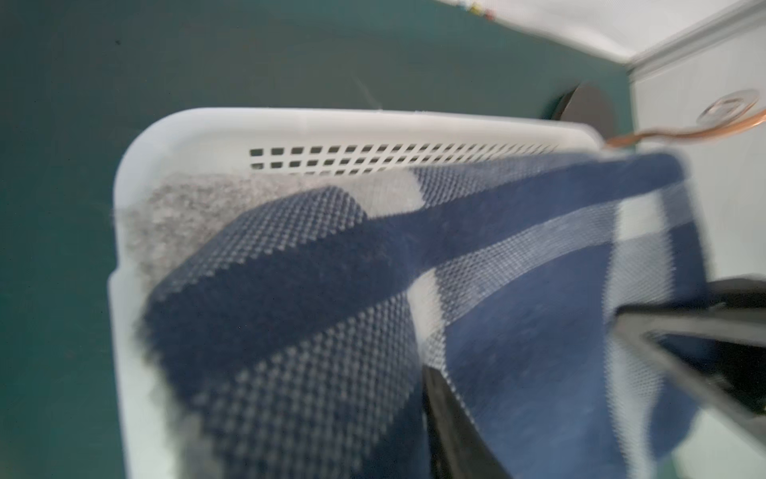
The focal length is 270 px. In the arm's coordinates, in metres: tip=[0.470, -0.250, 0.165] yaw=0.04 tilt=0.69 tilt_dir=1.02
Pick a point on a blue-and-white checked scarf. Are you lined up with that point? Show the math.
Blue-and-white checked scarf: at (538, 289)
Where the gripper would land if it went straight down: (308, 314)
Gap right in the picture ≈ 0.082 m
Gap up in the picture ≈ 0.029 m
Picture right, in the arm's axes = (cos(yaw), sin(yaw)) = (cos(0.04), sin(0.04)) = (0.999, 0.040)
Picture up, in the arm's axes = (-sin(yaw), cos(yaw)) = (-0.040, 0.999)
Move = gap right × picture right + gap up × picture up = 0.082 × (0.999, 0.040) + 0.029 × (-0.040, 0.999) = (0.081, 0.032) m
Goal = tip + move = (0.470, -0.250) + (0.081, 0.032) = (0.551, -0.218) m
Distance to move = √(0.081² + 0.032²) = 0.087 m
Lined up (within 0.02 m)? 0.087 ≥ 0.02, so no
